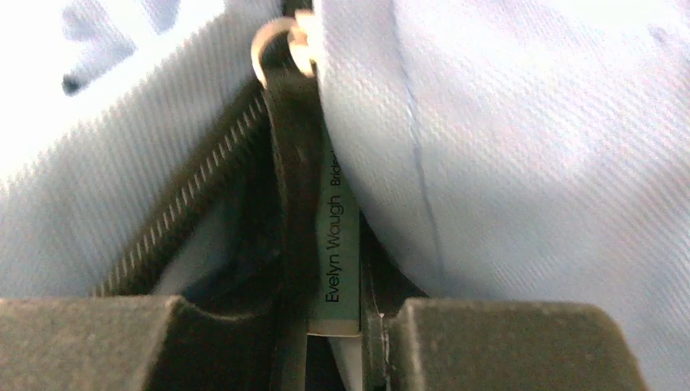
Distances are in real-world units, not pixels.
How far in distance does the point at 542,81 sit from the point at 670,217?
0.05 metres

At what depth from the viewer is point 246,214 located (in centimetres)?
9.4

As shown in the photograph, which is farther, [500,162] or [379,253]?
[379,253]

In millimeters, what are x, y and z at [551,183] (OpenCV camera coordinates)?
(47, -2, 83)

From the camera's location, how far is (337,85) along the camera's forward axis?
3.09 inches

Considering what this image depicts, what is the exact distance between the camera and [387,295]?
0.264 feet

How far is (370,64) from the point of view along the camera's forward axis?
80 mm

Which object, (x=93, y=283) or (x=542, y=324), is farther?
(x=93, y=283)

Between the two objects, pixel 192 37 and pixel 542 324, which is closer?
pixel 542 324

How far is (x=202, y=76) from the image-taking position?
79 millimetres

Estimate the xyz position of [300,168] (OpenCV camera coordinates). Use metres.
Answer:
(-0.013, -0.007, 0.092)

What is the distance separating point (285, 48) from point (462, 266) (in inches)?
2.79

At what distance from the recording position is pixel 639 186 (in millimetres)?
85

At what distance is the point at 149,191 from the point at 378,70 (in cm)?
5.8

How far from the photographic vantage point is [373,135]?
0.266 ft

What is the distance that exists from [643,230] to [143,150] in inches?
4.70

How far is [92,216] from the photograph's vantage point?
0.244 ft

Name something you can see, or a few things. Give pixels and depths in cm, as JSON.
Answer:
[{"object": "green book", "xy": [334, 244], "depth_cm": 10.6}, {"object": "student bag", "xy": [529, 122], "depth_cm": 8.3}]
